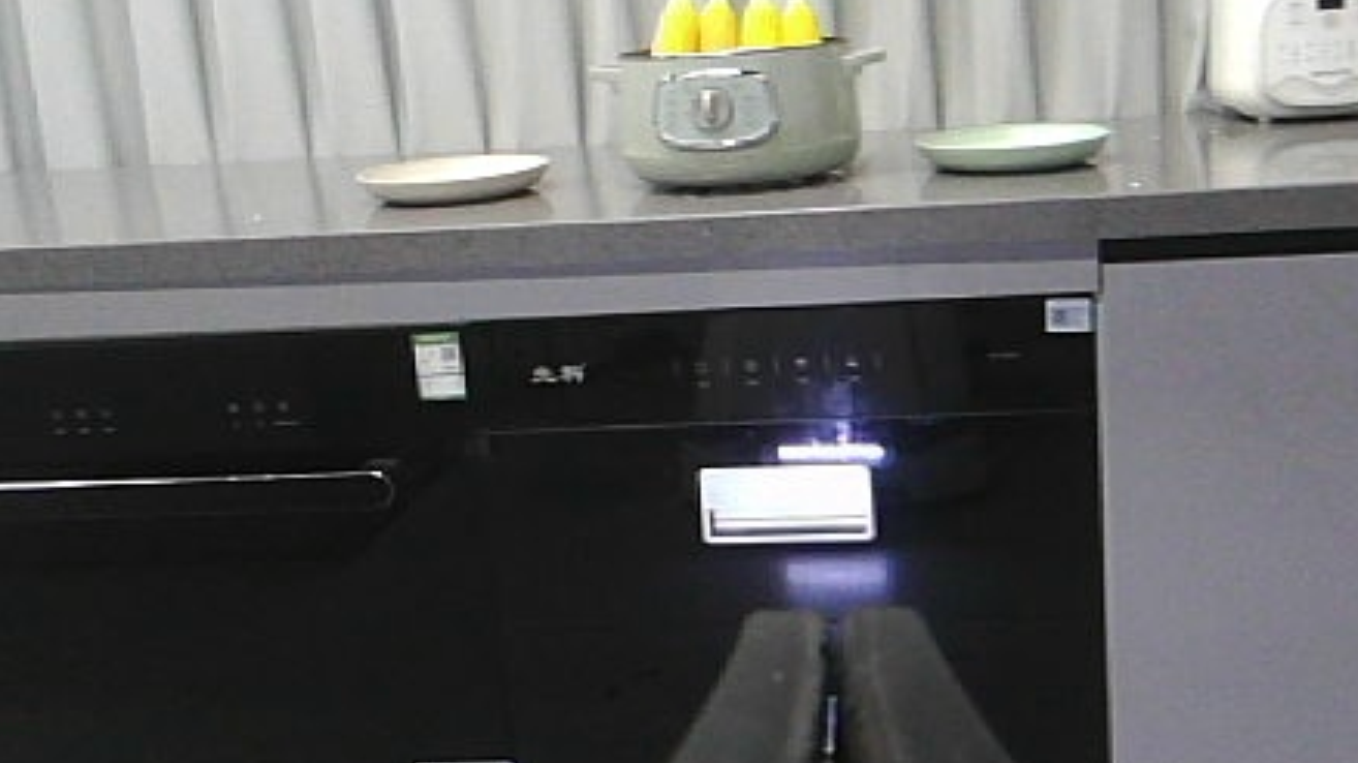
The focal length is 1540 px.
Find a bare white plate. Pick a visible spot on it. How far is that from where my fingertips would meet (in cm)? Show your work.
Where the fingertips would meet: pixel (838, 726), depth ≈ 12.0 cm
Bare white plate: pixel (435, 178), depth ≈ 154.7 cm
Forward = object depth - fingertip depth = 154.7 - 12.0 = 142.7 cm
Right of the fingertips ≈ -40.1 cm
Down from the fingertips ≈ -19.2 cm
Straight-line distance = √(forward² + right² + down²) = √(142.7² + (-40.1)² + (-19.2)²) = 149.5 cm
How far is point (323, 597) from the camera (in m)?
1.50
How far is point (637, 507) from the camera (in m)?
1.46
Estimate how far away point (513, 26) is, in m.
1.96
